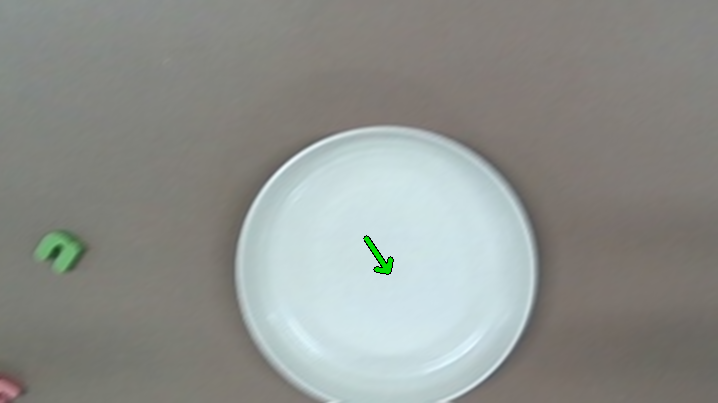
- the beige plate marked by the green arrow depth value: 53.6 centimeters
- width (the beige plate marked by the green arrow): 19.8 centimeters
